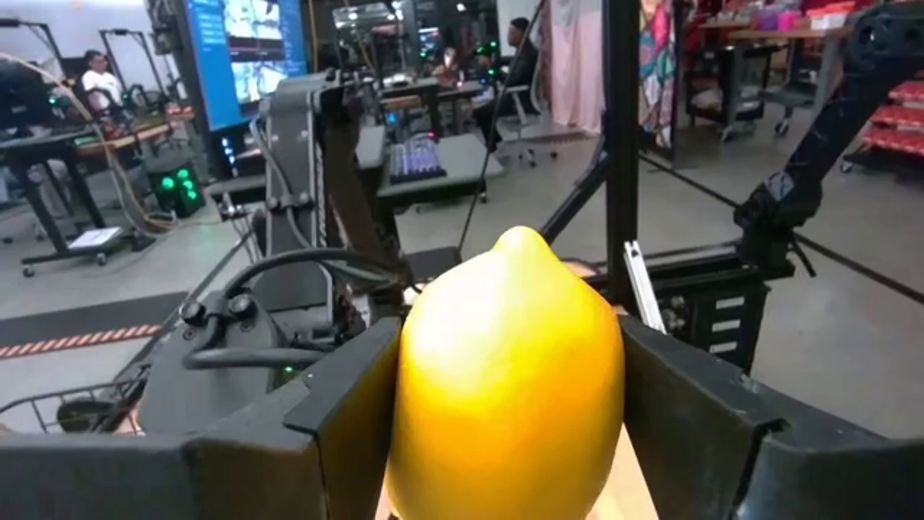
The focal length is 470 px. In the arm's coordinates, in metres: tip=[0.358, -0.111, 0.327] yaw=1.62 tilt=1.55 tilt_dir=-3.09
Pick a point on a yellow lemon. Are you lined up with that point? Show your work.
Yellow lemon: at (504, 367)
Going straight down, the gripper lands at: (509, 345)
Gap right in the image ≈ -0.002 m
Gap up in the image ≈ -0.026 m
Image right, in the arm's axes = (cos(yaw), sin(yaw)) = (cos(1.62), sin(1.62)) = (-0.049, 0.999)
Image up, in the arm's axes = (-sin(yaw), cos(yaw)) = (-0.999, -0.049)
Move = gap right * image right + gap up * image up = -0.002 * (-0.049, 0.999) + (-0.026) * (-0.999, -0.049) = (0.026, -0.001) m
Goal = tip + move = (0.358, -0.111) + (0.026, -0.001) = (0.384, -0.112) m
Distance to move = sqrt(0.026^2 + (-0.001)^2) = 0.026 m
Lined up (within 0.02 m)? 0.026 >= 0.02, so no
